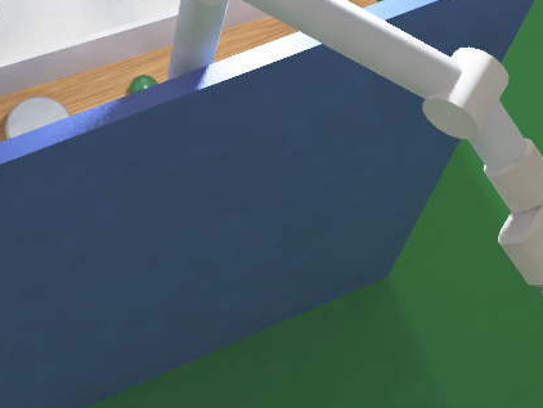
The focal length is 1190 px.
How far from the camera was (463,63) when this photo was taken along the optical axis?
99.7 centimetres

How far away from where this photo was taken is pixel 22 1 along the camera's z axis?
5.280 ft

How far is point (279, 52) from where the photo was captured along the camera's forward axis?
1.117 m

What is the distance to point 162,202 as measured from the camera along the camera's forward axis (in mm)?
1315

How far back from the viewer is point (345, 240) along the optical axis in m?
1.795

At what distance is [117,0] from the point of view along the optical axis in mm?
1621

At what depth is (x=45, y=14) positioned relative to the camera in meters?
1.605

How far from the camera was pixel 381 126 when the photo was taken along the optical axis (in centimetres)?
140.8

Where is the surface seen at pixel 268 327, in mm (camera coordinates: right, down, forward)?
(-6, 218, 2091)

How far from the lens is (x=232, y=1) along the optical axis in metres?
1.560

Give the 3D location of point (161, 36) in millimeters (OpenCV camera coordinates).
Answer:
(-146, -222, 1574)
